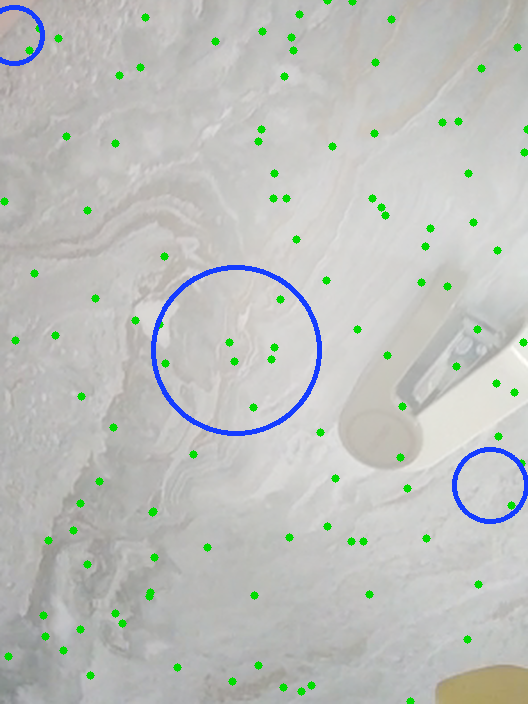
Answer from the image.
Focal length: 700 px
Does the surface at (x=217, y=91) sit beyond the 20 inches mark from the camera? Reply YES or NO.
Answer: NO
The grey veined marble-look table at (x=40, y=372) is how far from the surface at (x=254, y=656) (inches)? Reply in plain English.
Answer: The straight-line distance between the surface at (x=254, y=656) and the grey veined marble-look table at (x=40, y=372) is 6.7 inches.
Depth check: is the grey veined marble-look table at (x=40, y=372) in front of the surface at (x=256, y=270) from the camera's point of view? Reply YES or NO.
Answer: NO
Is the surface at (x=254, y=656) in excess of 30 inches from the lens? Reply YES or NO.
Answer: NO
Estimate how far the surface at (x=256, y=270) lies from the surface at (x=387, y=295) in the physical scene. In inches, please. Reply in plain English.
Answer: The surface at (x=256, y=270) lies at a distance from the surface at (x=387, y=295) of about 1.8 inches.
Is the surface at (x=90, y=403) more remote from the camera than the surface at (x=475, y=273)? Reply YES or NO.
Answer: YES
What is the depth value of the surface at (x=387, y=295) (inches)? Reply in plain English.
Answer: From the lens, the surface at (x=387, y=295) is about 8.8 inches away.
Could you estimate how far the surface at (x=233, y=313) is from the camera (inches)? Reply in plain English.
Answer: The camera sees the surface at (x=233, y=313) at a depth of 9.8 inches.
